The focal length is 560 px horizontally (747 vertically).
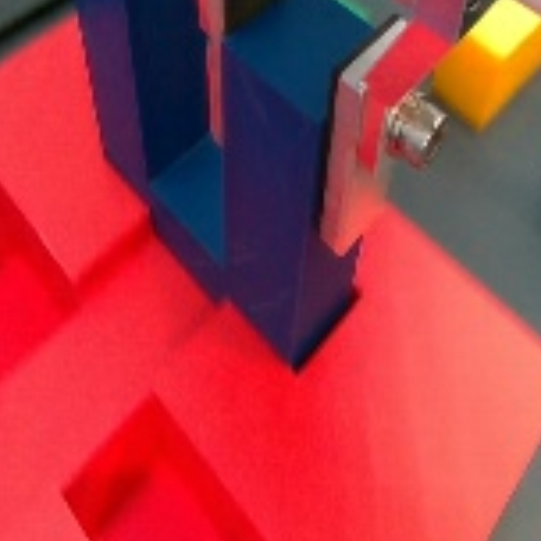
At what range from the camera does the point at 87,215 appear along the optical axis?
0.202 m

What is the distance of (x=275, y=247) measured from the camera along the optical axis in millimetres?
153

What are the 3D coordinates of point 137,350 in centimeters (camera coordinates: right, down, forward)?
(-4.5, 2.0, 18.7)

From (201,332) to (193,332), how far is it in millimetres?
10

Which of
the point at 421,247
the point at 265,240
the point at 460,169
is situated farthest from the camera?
the point at 460,169

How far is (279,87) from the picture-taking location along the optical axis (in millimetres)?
124

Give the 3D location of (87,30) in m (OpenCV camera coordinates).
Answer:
(-0.060, -0.059, 0.182)

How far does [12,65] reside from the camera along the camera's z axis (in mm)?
236

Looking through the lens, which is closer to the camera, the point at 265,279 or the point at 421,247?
the point at 265,279

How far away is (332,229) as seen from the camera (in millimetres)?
136

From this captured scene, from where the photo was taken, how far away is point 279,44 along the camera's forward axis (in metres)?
0.132

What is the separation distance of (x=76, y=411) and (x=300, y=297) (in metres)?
0.078

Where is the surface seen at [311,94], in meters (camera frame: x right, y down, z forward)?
(0.009, -0.029, 0.124)

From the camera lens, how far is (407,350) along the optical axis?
18.0cm

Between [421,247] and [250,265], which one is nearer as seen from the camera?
[250,265]

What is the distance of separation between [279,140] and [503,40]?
0.665ft

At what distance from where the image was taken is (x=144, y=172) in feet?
0.639

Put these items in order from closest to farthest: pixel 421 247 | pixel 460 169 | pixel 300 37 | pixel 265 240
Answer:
pixel 300 37 < pixel 265 240 < pixel 421 247 < pixel 460 169

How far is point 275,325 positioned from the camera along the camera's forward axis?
0.172 m

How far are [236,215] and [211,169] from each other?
4.6 cm

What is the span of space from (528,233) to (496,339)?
0.111 meters

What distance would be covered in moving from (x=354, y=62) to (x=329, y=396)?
83 millimetres

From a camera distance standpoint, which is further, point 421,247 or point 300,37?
point 421,247
